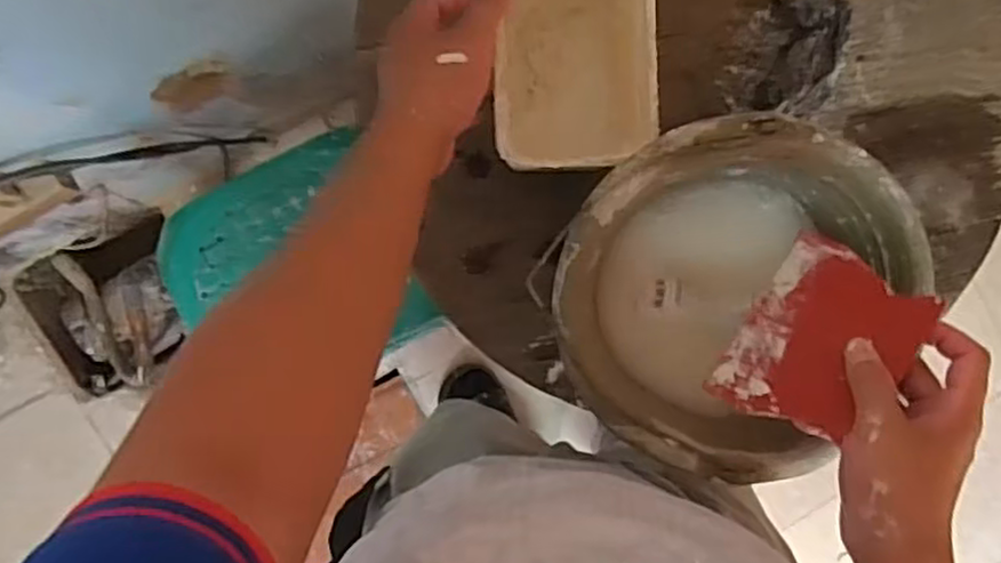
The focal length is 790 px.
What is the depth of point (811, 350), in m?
0.494
